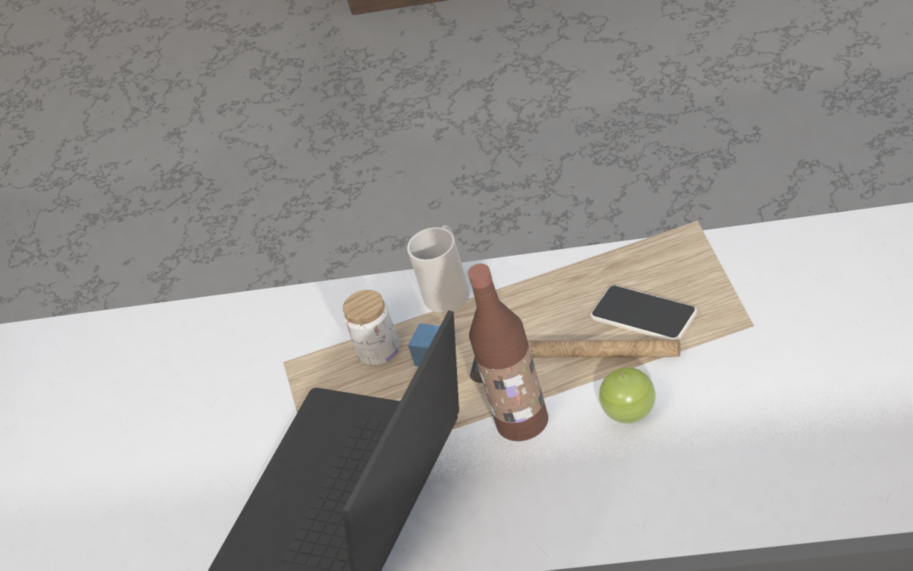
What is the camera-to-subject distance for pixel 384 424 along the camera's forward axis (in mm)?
2973

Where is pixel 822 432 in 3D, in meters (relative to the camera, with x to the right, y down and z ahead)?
(0.498, 0.199, 2.805)

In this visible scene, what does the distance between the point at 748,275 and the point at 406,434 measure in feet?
2.045

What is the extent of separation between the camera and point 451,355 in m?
2.852

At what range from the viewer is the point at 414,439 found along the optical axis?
2.782 meters

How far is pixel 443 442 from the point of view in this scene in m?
2.926

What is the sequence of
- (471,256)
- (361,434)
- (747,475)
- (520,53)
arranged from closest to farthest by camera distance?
(747,475)
(361,434)
(471,256)
(520,53)

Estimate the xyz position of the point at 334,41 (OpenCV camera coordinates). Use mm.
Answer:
(-282, -562, 4760)

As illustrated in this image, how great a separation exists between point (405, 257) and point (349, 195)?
253 millimetres

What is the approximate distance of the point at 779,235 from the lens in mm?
3094

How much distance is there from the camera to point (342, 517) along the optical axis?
2.864 m

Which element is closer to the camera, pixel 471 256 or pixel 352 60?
pixel 471 256

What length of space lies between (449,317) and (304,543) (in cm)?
37.4

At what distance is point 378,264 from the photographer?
4183 mm

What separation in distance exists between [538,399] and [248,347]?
526mm

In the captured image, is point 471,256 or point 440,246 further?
point 471,256

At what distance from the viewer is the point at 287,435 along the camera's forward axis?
3.001 metres

